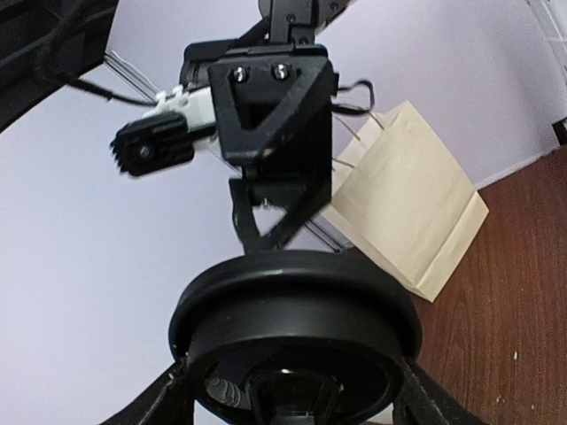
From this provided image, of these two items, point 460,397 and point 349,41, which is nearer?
point 460,397

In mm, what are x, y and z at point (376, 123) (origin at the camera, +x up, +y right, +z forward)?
(152, 132, 436)

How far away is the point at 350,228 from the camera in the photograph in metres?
0.42

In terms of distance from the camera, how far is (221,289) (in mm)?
70

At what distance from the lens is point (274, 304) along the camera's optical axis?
6.7 cm

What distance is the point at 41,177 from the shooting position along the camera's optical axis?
0.52m

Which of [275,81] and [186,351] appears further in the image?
[275,81]

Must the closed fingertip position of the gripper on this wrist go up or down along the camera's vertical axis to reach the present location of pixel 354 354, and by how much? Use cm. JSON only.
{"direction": "up", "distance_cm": 2.0}

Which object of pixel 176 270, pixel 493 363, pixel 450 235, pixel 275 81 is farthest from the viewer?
pixel 176 270

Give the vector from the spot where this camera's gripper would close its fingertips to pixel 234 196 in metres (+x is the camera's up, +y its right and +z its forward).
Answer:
(0.068, -0.034, 0.077)

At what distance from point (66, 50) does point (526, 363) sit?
284.2 centimetres

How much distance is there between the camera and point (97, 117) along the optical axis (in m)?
0.65

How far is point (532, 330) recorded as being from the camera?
28.3cm

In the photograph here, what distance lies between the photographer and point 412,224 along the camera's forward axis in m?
0.44

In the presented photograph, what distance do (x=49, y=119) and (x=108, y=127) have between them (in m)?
0.17

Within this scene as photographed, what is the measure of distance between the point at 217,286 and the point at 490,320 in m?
0.44

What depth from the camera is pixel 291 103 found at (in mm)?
109

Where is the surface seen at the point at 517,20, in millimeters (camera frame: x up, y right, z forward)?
(340, 383, 324)

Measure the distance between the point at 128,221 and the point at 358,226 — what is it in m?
0.51

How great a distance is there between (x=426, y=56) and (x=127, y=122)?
0.74 meters

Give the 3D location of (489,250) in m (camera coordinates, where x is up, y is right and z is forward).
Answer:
(-0.049, 0.339, 0.433)

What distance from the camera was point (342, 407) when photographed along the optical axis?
8.3cm

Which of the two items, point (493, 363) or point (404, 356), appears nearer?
point (404, 356)

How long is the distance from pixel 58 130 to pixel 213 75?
73.2cm

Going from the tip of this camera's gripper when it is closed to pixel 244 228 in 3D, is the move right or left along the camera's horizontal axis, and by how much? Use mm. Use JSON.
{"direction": "left", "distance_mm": 24}

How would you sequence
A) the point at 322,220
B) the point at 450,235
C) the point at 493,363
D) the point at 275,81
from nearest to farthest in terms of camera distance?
the point at 275,81 < the point at 493,363 < the point at 450,235 < the point at 322,220

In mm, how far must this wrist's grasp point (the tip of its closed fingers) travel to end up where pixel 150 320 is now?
586
